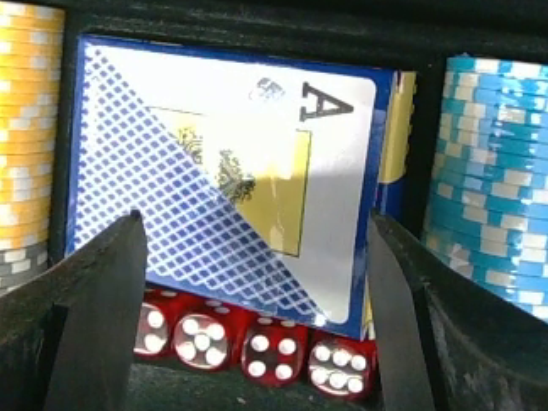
<question>Depth estimate for pixel (384,254), please.
(A) 177 mm
(B) 87 mm
(C) 61 mm
(D) 124 mm</question>
<answer>(D)</answer>
<question>How far from the camera would you say pixel (435,202) is?
(A) 90 mm
(B) 294 mm
(C) 163 mm</question>
<answer>(C)</answer>
<question>What is the depth value of pixel (36,75)?
(A) 866 mm
(B) 300 mm
(C) 177 mm
(D) 510 mm</question>
<answer>(C)</answer>
<question>Which object lies further away from the lens, pixel (540,208) or pixel (139,178)?
(A) pixel (540,208)
(B) pixel (139,178)</question>
<answer>(B)</answer>
<question>Roughly how far is pixel (139,178) from pixel (279,291) in the actual scene?
(A) 49 mm
(B) 23 mm
(C) 236 mm
(D) 108 mm</question>
<answer>(A)</answer>
<question>Say whether pixel (513,127) sits closer to the lens than pixel (279,291) does.
(A) No
(B) Yes</question>
<answer>(B)</answer>
